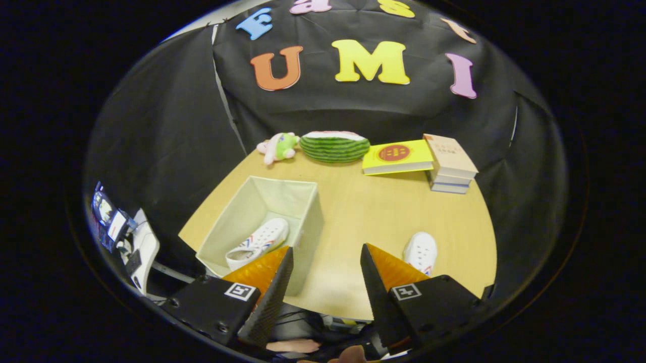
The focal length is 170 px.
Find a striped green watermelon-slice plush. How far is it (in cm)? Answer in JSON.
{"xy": [333, 146], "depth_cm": 60.7}
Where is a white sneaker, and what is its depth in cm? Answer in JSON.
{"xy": [268, 237], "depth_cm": 37.1}
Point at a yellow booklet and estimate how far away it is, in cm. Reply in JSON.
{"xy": [397, 157], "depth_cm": 56.6}
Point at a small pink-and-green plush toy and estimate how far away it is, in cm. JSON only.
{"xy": [276, 147], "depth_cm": 67.9}
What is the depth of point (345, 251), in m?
0.399
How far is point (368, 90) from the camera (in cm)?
64.4
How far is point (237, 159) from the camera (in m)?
1.088
